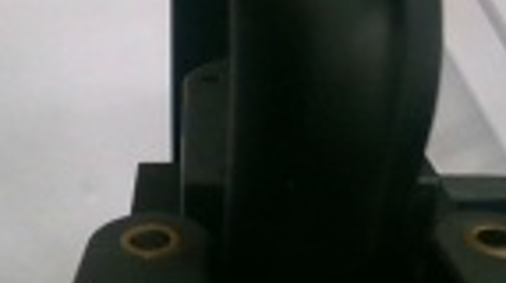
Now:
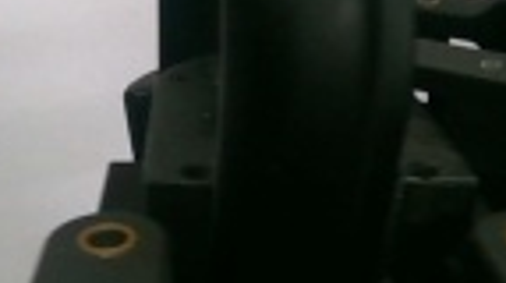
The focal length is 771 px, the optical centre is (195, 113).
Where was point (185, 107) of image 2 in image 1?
moved
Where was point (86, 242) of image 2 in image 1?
on the gripper
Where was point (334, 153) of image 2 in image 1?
on the gripper
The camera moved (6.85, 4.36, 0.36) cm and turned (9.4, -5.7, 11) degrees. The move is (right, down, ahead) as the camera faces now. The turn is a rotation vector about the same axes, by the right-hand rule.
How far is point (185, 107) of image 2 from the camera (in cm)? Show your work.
Same point in image 1: it moved, so can't triangulate
Estimated depth ≈ 10.4 cm
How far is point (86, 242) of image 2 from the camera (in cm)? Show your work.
Same point in image 1: it moves with the camera, so can't triangulate
Estimated depth ≈ 7.7 cm
